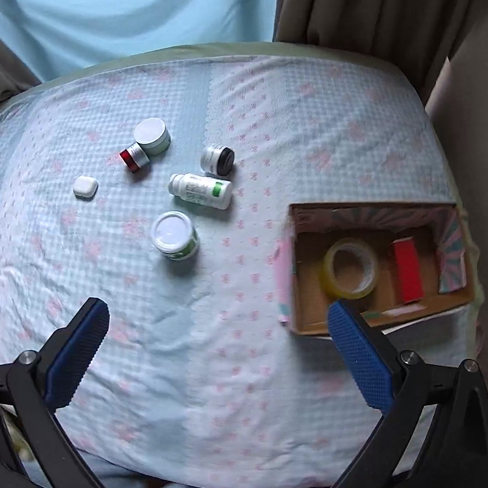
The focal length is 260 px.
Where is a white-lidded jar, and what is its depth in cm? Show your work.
Pixel: (174, 237)
Opposite edges: (155, 245), (193, 226)
Size in pixels = sqrt((193 - 155)^2 + (245 - 226)^2) = 42 px
Physical size: about 6.5 cm
Distance from the camera = focal length * physical size / size in pixels = 260 * 6.5 / 42 = 40.2 cm
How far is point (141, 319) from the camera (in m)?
0.39
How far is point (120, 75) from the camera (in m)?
0.61
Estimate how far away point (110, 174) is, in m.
0.50
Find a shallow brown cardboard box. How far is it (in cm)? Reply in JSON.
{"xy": [311, 300], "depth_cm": 36.5}
